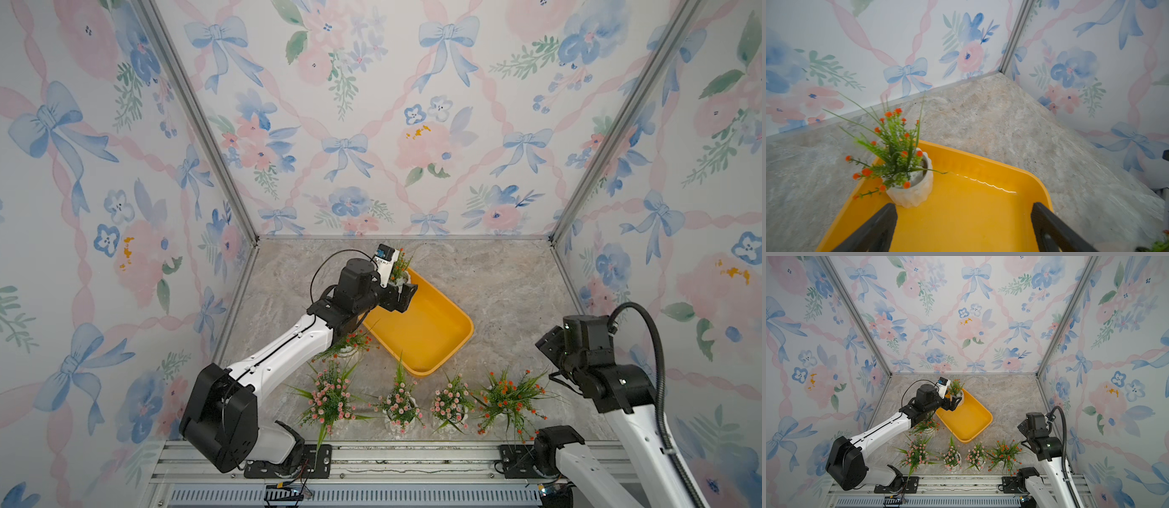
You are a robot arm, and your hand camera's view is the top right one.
Operator: How far should the end effector advance along its axis to be level with the storage box located at (962,229), in m? Digits only.
Robot: 0.101
Operator: I want to point straight at the storage box located at (962,229). In my camera view, up or down?
Robot: down
Operator: How far apart sideways are the gripper tips and the storage box located at (962,229), and in what direction, in m? Digits only. Count left as positive.
Robot: +0.004
